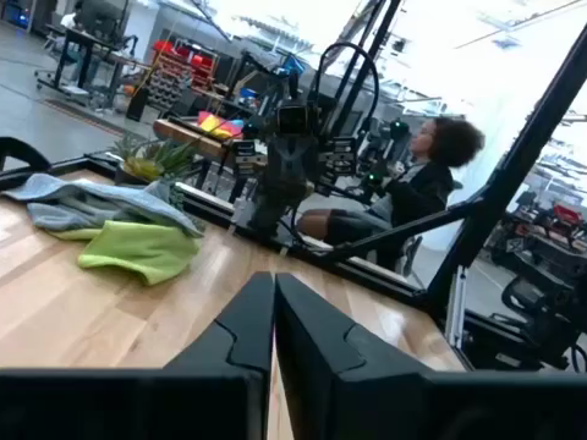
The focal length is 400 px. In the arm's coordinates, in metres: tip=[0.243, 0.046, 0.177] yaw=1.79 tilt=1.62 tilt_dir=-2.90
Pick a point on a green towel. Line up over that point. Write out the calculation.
Green towel: at (149, 249)
Going straight down, the gripper lands: below the picture
Error right in the picture: about -0.076 m
Error up in the picture: about 0.373 m
Picture right, in the arm's axes = (cos(yaw), sin(yaw)) = (cos(1.79), sin(1.79)) = (-0.217, 0.976)
Picture up, in the arm's axes = (-sin(yaw), cos(yaw)) = (-0.976, -0.217)
Move = error right * picture right + error up * picture up = -0.076 * (-0.217, 0.976) + 0.373 * (-0.976, -0.217) = (-0.348, -0.155) m
Goal = tip + move = (0.243, 0.046) + (-0.348, -0.155) = (-0.105, -0.109) m
Length of the move = sqrt((-0.348)^2 + (-0.155)^2) = 0.381 m
Lined up to begin with (within 0.02 m)? 0.381 >= 0.02, so no
